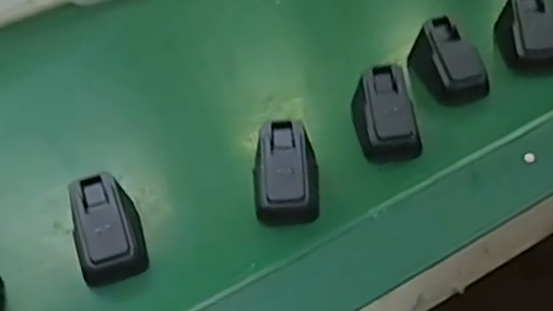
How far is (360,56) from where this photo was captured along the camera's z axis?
121.0 centimetres

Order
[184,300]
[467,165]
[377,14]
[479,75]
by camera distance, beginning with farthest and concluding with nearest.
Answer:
[377,14]
[479,75]
[467,165]
[184,300]

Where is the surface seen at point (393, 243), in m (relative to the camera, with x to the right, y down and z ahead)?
(0.075, 0.057, 0.451)

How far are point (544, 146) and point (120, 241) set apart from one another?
11.64 inches

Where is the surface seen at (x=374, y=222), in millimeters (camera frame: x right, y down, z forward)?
(64, 43, 459)

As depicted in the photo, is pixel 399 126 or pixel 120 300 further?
pixel 399 126

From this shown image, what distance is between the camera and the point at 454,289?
468 millimetres

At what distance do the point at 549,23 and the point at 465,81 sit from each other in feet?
0.286

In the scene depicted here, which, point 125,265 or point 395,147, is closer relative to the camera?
point 125,265

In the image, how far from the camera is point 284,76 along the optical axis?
120.7 centimetres

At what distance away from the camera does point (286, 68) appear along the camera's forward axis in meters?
1.203

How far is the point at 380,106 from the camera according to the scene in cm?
50.6

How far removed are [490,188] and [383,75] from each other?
111mm

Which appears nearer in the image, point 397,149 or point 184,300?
point 184,300

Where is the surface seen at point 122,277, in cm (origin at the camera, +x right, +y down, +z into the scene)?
(-9.9, 7.8, 44.4)

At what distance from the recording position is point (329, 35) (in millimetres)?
1197

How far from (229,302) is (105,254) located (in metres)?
0.083

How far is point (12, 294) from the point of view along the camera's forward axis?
17.46 inches

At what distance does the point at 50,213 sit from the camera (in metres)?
0.501

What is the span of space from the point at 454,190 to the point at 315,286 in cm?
11.7

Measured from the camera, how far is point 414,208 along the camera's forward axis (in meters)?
0.465

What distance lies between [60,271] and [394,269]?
0.217 metres

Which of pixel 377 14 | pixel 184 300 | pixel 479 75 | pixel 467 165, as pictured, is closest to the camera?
pixel 184 300
